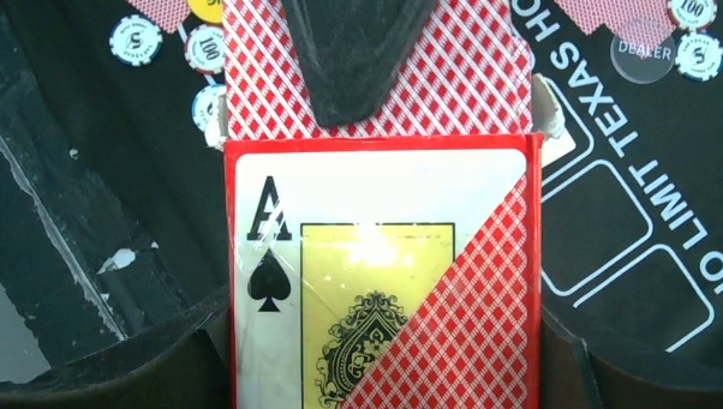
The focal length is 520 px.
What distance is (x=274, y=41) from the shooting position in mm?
111

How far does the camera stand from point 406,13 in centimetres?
9.6

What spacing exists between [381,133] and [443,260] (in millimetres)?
29

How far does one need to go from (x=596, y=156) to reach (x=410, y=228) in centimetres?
33.8

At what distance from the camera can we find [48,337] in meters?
0.395

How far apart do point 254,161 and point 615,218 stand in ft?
1.156

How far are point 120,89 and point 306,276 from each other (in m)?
0.365

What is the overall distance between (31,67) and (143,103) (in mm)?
92

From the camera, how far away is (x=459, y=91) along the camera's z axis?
0.341 feet

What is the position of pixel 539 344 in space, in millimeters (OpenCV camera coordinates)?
(30, 24, 86)

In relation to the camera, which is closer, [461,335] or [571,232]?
[461,335]

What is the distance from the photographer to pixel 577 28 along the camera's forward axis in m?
0.400

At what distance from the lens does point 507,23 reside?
103 millimetres

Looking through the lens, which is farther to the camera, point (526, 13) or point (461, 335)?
point (526, 13)

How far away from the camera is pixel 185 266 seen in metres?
0.397

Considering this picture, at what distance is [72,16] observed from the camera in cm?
41.7

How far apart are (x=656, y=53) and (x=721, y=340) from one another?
0.226m

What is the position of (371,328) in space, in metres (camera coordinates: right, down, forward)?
(0.002, 0.025, 0.104)

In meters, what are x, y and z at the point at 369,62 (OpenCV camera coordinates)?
(0.002, -0.027, 0.099)

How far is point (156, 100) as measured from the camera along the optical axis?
1.339 feet

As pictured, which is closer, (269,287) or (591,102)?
(269,287)
